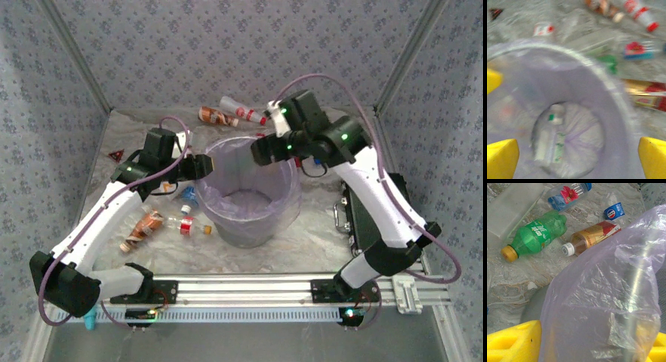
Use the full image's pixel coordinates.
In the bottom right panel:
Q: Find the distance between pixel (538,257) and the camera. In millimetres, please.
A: Around 341mm
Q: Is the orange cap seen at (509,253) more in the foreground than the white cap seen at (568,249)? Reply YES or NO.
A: YES
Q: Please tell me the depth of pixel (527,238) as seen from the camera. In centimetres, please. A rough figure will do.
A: Around 28cm
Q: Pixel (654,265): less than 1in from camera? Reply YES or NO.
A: NO
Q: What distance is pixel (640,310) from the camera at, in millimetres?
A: Around 54mm
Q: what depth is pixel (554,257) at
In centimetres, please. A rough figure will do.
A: Around 36cm
